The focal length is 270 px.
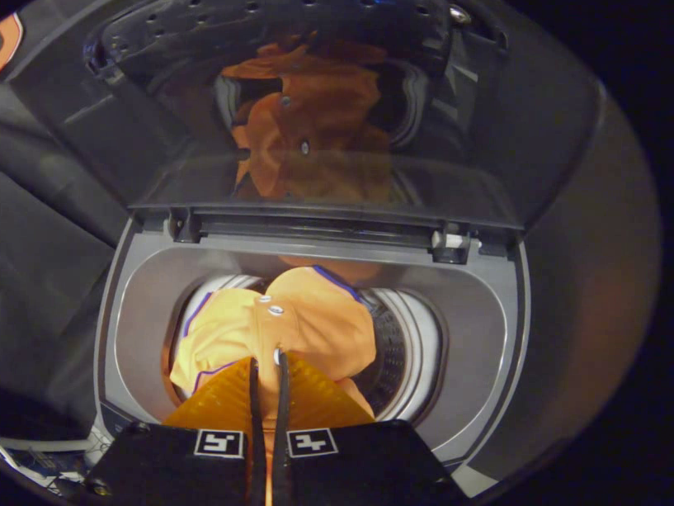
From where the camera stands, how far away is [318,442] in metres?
0.062

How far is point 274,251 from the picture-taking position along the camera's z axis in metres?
0.194

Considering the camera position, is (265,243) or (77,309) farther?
(77,309)

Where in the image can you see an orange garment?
(281, 323)

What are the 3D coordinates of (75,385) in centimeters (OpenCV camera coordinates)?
(-126.2, 82.3, 66.1)

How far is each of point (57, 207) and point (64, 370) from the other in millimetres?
934

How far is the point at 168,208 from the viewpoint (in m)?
0.197

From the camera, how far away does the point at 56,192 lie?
445mm

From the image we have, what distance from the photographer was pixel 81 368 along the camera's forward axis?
711 millimetres

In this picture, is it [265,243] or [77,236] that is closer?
[265,243]

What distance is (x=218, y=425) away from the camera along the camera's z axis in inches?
2.77

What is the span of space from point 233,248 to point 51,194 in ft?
2.776

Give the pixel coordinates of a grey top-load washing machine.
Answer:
[479, 315]

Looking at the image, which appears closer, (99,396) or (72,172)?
(99,396)

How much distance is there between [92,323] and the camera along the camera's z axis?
76.1 centimetres

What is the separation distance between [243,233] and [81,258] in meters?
0.949

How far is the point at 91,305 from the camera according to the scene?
0.740m

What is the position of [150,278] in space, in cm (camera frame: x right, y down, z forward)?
(-16.7, 2.8, 19.7)

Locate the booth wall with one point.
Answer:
(1, 257)

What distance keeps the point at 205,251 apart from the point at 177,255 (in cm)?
3.2
